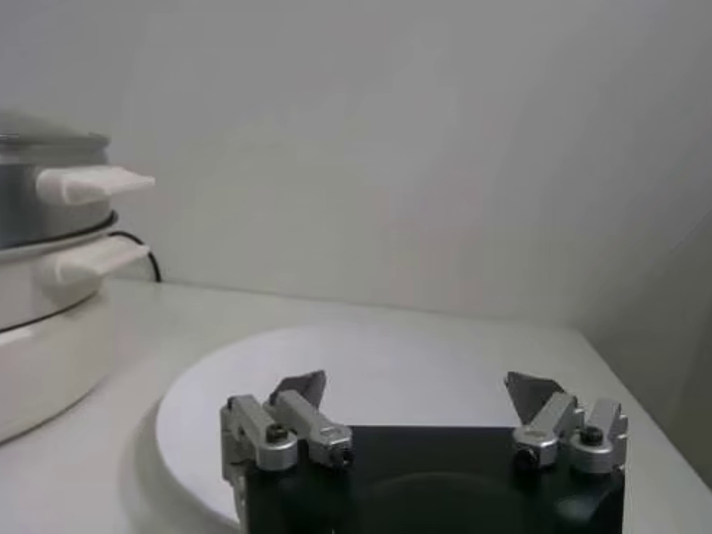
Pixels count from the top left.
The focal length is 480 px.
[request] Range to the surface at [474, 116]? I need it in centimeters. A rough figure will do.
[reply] 61 cm from the camera.
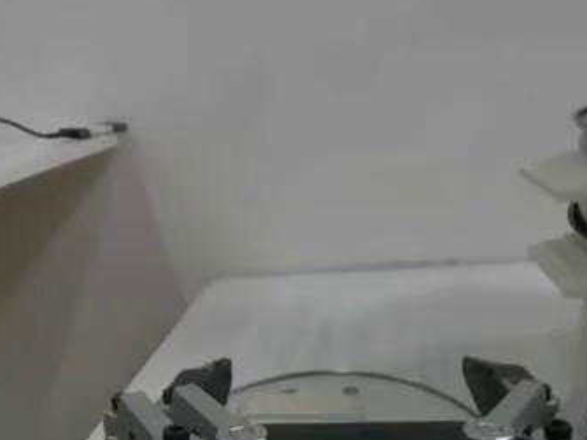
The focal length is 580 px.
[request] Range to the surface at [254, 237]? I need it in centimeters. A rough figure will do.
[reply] 78 cm from the camera.
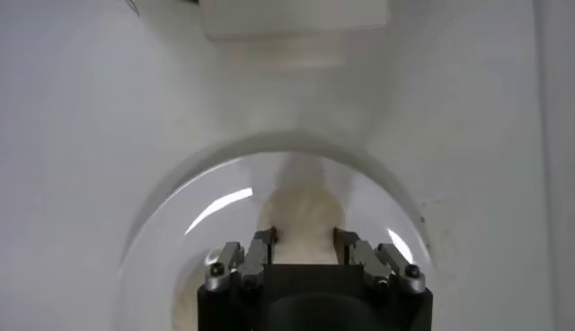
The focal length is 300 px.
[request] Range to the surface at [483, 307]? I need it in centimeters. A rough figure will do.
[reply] 33 cm from the camera.
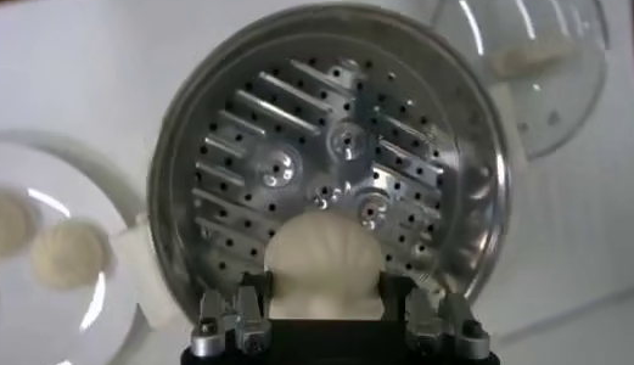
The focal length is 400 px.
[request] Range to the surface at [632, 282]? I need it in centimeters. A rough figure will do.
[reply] 66 cm from the camera.
